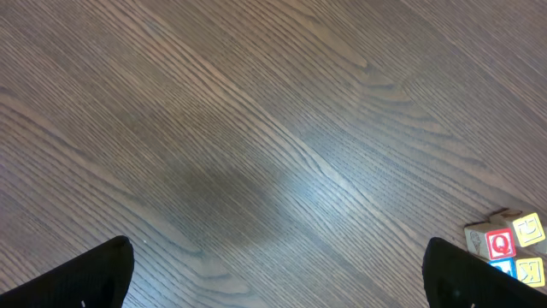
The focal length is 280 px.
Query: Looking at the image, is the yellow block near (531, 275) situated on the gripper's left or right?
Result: right
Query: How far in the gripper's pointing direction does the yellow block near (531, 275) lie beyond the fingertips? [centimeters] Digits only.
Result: 13.8
